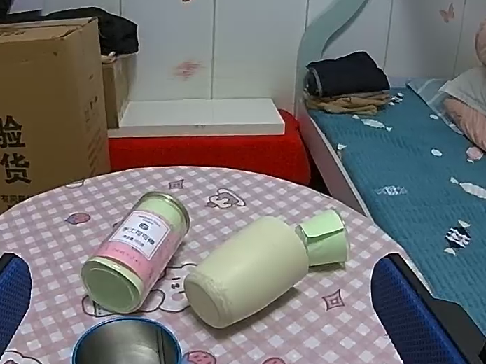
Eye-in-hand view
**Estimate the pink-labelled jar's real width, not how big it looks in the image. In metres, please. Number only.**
0.065

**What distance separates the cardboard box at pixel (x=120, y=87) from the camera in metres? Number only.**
1.737

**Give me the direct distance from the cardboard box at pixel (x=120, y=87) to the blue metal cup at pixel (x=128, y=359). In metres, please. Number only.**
1.551

